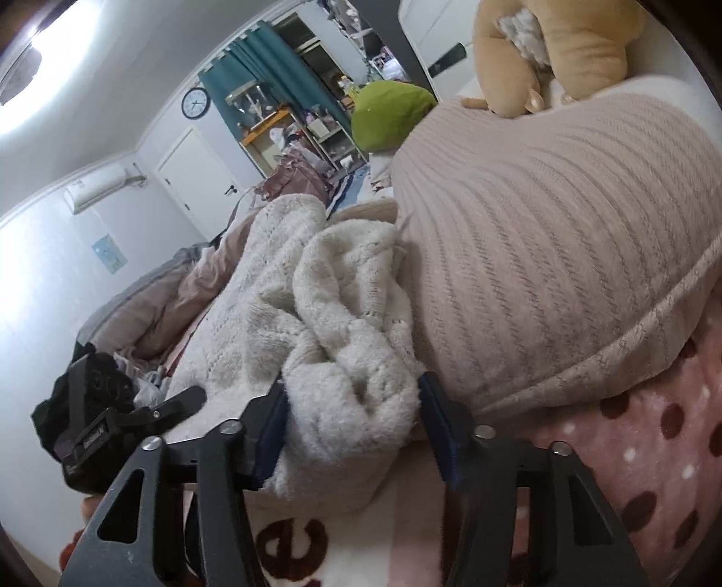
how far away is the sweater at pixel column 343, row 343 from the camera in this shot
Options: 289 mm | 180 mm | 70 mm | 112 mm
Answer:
112 mm
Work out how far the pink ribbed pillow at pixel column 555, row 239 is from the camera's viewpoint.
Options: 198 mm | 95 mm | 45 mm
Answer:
95 mm
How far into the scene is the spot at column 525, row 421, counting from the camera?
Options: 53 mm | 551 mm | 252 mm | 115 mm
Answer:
115 mm
